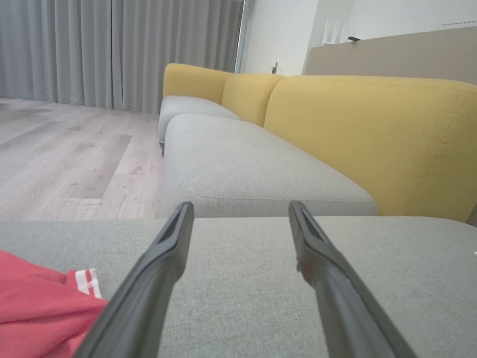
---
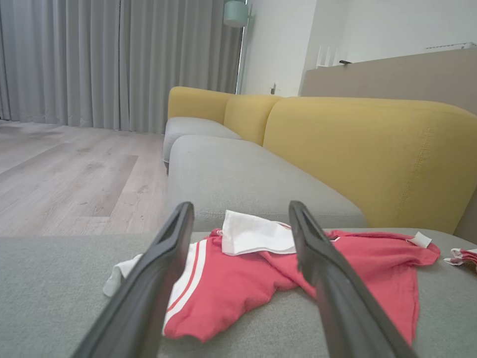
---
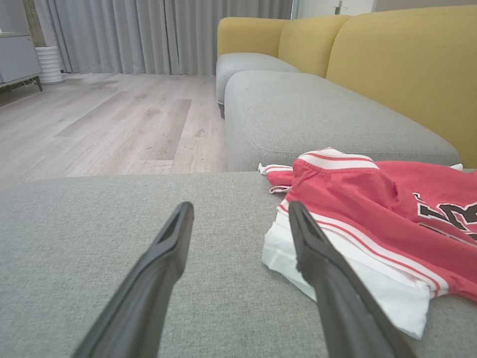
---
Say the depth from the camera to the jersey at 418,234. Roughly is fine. roughly 199 mm
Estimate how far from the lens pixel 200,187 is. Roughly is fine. roughly 326 mm
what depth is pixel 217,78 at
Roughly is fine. roughly 1768 mm
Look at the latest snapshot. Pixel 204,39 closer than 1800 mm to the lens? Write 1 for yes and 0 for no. 0
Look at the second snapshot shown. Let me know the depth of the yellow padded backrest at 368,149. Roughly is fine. roughly 793 mm
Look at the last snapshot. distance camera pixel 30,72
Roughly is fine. roughly 2061 mm
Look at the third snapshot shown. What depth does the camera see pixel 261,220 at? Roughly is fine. roughly 259 mm
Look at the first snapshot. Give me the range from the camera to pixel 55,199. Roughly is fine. roughly 989 mm
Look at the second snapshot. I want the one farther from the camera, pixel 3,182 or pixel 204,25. pixel 204,25
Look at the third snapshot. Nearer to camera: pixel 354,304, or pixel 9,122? pixel 354,304
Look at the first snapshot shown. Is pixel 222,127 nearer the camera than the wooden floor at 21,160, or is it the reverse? pixel 222,127
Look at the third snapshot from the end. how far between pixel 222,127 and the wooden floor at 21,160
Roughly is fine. roughly 1114 mm
